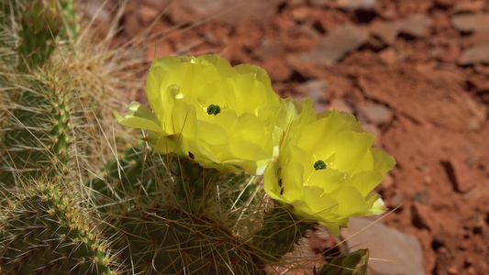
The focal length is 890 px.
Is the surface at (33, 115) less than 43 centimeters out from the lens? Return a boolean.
false
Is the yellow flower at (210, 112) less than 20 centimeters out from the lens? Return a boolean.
false
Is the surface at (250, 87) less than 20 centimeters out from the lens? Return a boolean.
false
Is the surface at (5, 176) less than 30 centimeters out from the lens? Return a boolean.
false
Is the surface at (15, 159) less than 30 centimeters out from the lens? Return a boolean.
false
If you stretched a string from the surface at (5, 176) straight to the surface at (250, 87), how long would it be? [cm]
Roughly 22 centimeters.
